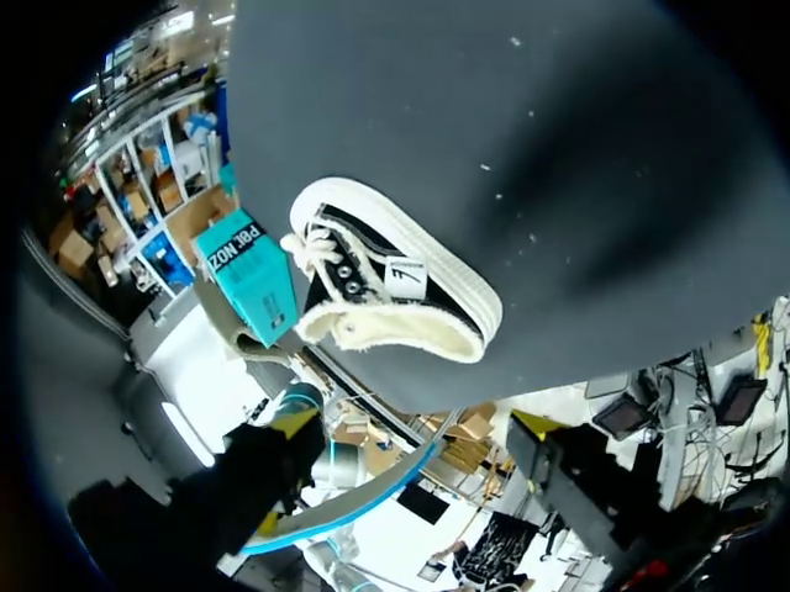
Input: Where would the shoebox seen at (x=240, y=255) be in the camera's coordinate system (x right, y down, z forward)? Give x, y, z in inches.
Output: -14.5, -5.0, 17.9
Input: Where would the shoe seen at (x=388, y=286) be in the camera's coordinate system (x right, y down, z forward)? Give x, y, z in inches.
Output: -0.7, -0.9, 8.1
